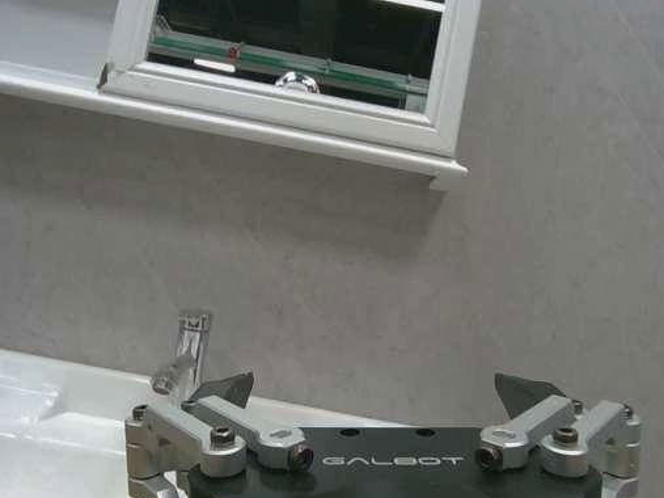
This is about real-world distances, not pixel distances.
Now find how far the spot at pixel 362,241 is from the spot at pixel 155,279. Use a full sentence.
Measured point to point, the spot at pixel 155,279 and the spot at pixel 362,241 are 12.7 in apart.
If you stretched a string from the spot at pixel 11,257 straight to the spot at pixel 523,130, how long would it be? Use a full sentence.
Measured in 3D, the distance from the spot at pixel 11,257 to the spot at pixel 523,130 is 32.1 in.
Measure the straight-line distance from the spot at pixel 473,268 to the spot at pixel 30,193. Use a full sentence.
The spot at pixel 30,193 lies at a distance from the spot at pixel 473,268 of about 27.2 in.
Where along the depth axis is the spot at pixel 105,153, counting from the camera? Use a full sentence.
The range from the camera to the spot at pixel 105,153 is 31.5 in.
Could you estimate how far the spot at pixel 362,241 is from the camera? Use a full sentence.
The distance between the lens and the spot at pixel 362,241 is 31.0 in.
